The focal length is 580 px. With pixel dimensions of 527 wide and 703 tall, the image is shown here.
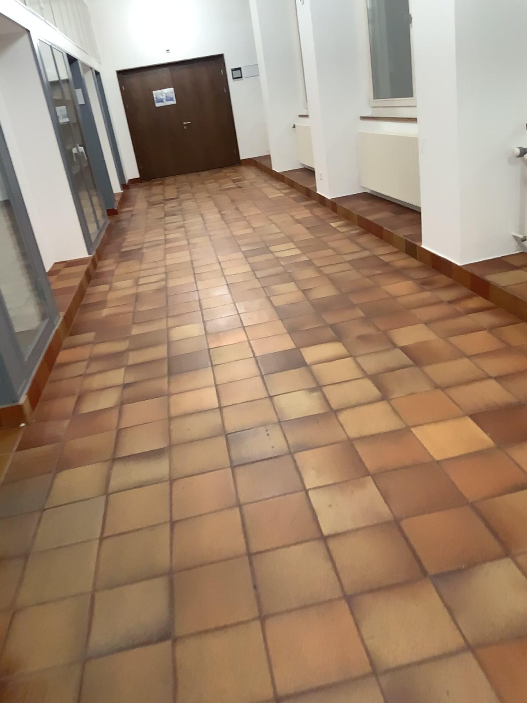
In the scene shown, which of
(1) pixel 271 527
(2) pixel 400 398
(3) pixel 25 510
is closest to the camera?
(1) pixel 271 527

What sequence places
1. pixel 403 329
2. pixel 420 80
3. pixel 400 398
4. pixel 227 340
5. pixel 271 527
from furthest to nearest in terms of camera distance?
pixel 420 80, pixel 227 340, pixel 403 329, pixel 400 398, pixel 271 527

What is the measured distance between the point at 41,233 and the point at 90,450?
2875 millimetres

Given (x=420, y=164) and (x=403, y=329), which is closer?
(x=403, y=329)

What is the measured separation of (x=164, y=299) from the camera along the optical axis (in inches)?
176

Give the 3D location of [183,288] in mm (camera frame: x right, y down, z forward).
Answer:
(-622, -440, 4637)

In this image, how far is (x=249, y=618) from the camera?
163cm

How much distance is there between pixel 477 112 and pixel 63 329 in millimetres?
3066

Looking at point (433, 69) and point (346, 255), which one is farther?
point (346, 255)

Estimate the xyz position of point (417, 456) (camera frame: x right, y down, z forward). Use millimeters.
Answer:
(587, 425, 2213)

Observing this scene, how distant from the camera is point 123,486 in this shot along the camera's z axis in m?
2.32

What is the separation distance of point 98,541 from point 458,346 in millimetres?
1957

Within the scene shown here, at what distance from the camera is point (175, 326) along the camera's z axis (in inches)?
153

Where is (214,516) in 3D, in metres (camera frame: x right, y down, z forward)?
(-0.17, 0.61, 2.07)

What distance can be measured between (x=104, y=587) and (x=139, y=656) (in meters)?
0.31

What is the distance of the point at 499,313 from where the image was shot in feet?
10.8

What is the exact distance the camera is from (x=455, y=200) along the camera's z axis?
373 cm

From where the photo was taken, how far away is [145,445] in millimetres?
2580

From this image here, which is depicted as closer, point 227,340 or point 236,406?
point 236,406

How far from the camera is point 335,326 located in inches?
137

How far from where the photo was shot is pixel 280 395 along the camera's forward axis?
2811mm

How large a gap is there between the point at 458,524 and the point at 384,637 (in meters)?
0.49

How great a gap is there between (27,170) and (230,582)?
4156 millimetres
